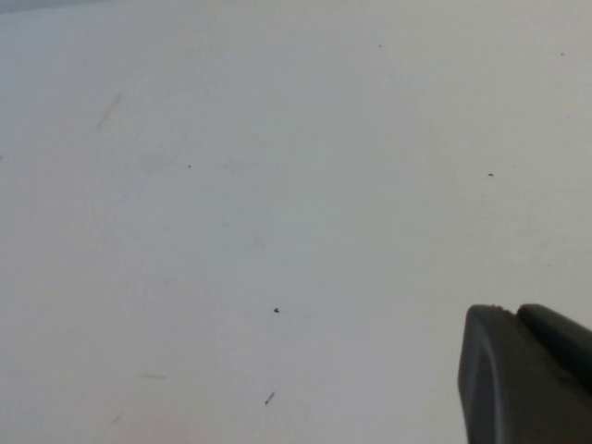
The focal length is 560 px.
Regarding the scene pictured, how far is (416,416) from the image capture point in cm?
24.7

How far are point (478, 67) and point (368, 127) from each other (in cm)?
11.7

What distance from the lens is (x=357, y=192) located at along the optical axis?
0.367m

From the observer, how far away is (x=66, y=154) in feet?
1.403

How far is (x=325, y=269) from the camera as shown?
1.059 feet

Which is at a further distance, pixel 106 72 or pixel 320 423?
pixel 106 72

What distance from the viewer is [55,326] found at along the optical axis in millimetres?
314

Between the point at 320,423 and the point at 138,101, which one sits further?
the point at 138,101

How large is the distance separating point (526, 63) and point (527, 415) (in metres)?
0.440

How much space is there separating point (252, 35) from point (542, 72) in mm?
256

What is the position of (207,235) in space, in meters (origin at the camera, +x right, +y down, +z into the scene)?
(-0.054, 0.004, 0.354)

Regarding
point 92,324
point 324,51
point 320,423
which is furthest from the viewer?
point 324,51

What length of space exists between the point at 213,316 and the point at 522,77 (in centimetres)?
30.9

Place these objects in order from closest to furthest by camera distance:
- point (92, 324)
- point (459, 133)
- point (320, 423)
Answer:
point (320, 423), point (92, 324), point (459, 133)

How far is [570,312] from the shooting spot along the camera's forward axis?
0.277 meters

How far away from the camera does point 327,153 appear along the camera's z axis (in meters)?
0.401

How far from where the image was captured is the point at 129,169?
0.409 meters

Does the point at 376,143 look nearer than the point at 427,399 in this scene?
No

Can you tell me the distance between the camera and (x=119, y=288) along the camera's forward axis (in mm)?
330

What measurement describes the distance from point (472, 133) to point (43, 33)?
42.9 centimetres

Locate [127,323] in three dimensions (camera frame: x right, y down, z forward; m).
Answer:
(-0.091, 0.052, 0.310)

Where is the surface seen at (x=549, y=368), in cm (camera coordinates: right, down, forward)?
(4.0, 2.1, 8.7)

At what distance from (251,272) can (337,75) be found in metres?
0.219
